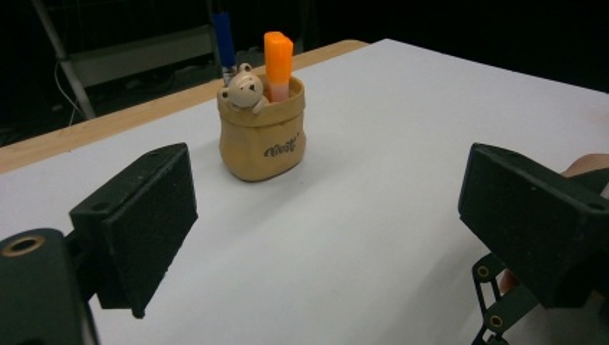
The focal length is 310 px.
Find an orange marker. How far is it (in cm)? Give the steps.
Location: (277, 61)
Endpoints: (278, 32), (278, 101)
Span in pixels = 101 − 32 = 69 px
Actual span ≈ 5.4 cm
Depth = focal length × actual span ÷ span in pixels = 310 × 5.4 ÷ 69 = 24.3 cm
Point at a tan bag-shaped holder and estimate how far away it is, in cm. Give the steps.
Location: (262, 141)
Endpoints: (221, 122), (302, 122)
Span in pixels = 302 − 221 = 81 px
Actual span ≈ 7.2 cm
Depth = focal length × actual span ÷ span in pixels = 310 × 7.2 ÷ 81 = 27.6 cm
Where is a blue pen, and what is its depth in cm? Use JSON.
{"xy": [224, 36], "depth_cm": 22.9}
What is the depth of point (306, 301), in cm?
20.5
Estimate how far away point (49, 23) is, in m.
1.24
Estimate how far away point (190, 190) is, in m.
0.09
